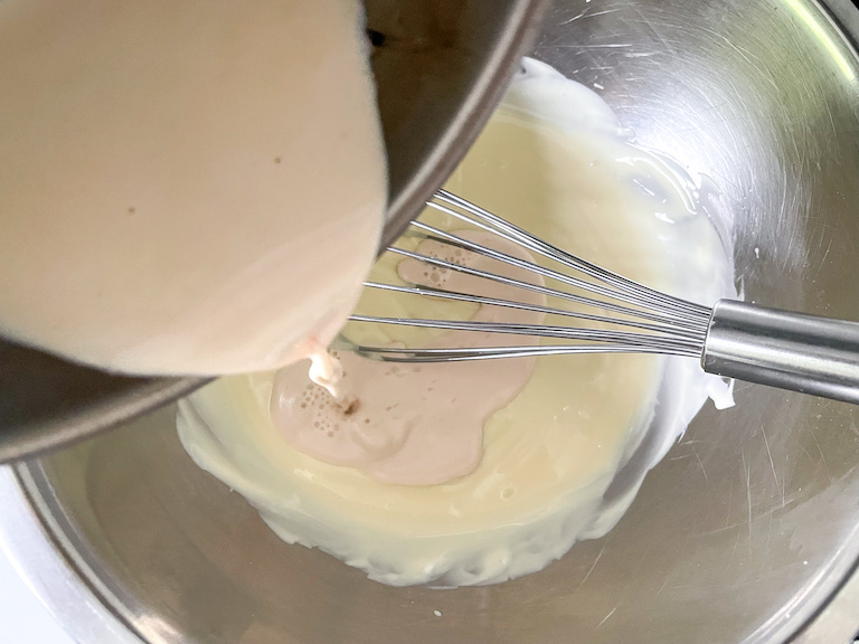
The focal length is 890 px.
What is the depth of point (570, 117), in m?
0.288
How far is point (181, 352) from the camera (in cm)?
18.6
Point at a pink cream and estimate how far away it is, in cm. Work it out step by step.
Pixel: (412, 396)
Opposite edges: (313, 456), (539, 282)
Apparent span = √((539 − 313)² + (456 − 282)²) = 285 px
Actual span ≈ 8.8 cm
Depth = focal length × actual span ÷ apparent span = 890 × 8.8 ÷ 285 = 27.5 cm
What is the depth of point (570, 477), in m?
0.268
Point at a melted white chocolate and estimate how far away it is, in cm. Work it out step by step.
Pixel: (559, 404)
Opposite edges: (340, 556), (680, 171)
Apparent span = √((680 − 340)² + (556 − 171)²) = 514 px
Actual span ≈ 15.8 cm
Depth = focal length × actual span ÷ apparent span = 890 × 15.8 ÷ 514 = 27.4 cm
